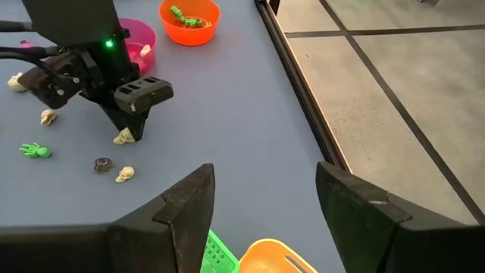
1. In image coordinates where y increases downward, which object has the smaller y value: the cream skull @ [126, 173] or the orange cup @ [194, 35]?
the orange cup
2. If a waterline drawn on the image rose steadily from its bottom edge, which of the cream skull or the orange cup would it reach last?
the orange cup
